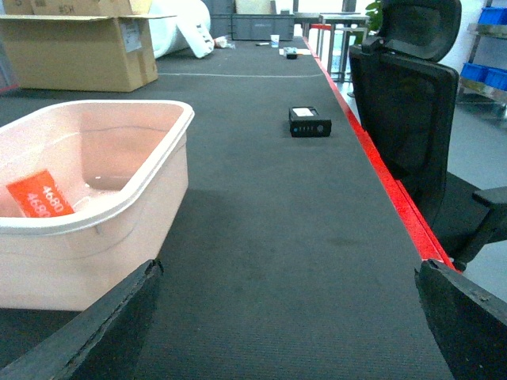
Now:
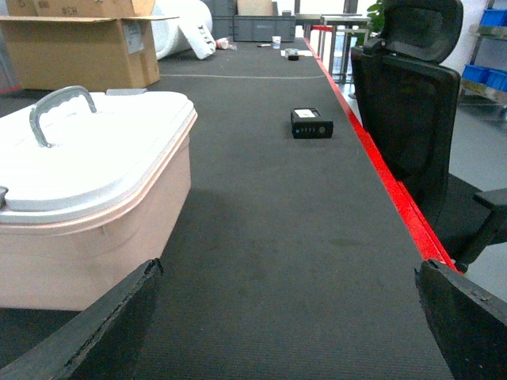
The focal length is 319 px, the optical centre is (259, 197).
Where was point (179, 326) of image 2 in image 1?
[176, 326]
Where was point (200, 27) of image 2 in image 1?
[198, 26]
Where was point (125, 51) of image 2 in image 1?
[123, 49]
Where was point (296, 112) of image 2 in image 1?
[294, 110]
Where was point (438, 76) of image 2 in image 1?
[436, 74]
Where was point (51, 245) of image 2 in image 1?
[45, 245]
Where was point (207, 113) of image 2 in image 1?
[205, 112]
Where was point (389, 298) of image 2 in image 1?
[386, 297]
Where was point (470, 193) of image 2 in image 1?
[469, 192]
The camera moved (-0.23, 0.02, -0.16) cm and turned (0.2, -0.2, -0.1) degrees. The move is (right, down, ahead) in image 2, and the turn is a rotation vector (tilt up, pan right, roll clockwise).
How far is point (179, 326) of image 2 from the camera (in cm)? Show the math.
In image 1: (176, 326)
Lens distortion: small
With the camera's turn undone = (176, 326) rotated by (-0.2, 0.2, 0.1) degrees = (177, 327)
Shift in x = 177 - 179 = -2 px, too small to triangulate
Estimated depth ~ 33.5 cm
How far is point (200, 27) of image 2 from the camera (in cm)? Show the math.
In image 1: (198, 26)
Lens distortion: small
With the camera's turn undone = (198, 26) rotated by (-0.2, 0.2, 0.1) degrees = (200, 27)
Shift in x = 200 - 200 = 0 px, too small to triangulate
Estimated depth ~ 192.5 cm
